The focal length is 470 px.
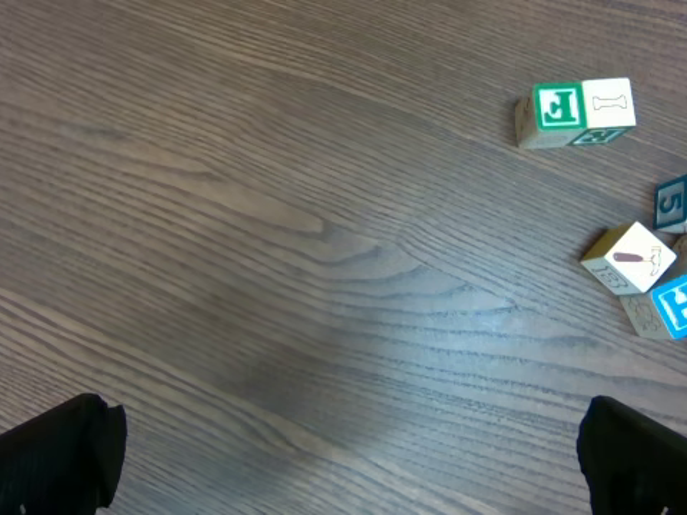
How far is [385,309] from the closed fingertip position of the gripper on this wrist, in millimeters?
201

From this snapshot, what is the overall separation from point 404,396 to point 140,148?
236 mm

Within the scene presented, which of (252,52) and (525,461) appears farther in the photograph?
(252,52)

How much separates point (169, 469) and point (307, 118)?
24.0 cm

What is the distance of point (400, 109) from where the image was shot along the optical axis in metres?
0.313

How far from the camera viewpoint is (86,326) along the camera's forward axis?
292 mm

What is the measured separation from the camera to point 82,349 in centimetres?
29.0

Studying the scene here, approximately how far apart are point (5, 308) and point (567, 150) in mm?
382

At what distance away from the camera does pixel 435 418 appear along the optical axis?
28.5 cm

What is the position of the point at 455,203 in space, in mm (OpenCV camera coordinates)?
(73, -35, 304)

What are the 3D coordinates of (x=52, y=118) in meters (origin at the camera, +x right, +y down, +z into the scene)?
(-0.199, -0.095, 0.311)

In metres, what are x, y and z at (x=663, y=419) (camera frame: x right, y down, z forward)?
(0.196, 0.100, 0.285)

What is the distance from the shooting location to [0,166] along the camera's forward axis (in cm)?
30.6

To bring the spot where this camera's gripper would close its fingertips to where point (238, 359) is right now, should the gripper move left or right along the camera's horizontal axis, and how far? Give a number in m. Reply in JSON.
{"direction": "left", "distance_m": 0.063}

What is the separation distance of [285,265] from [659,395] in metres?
0.246

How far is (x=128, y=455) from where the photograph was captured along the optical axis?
281mm

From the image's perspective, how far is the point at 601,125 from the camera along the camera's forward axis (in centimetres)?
27.9

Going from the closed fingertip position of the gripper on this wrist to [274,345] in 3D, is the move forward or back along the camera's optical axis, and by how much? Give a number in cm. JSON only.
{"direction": "forward", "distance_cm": 19.5}

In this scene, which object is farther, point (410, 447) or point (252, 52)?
point (252, 52)

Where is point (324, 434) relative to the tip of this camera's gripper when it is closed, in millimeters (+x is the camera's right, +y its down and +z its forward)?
(-9, 74, 188)

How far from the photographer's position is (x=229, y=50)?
318 millimetres

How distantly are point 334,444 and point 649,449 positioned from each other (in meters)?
0.230

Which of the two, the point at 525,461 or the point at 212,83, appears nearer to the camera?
the point at 525,461

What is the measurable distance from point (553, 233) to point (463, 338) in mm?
90

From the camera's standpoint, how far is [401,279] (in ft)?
0.973
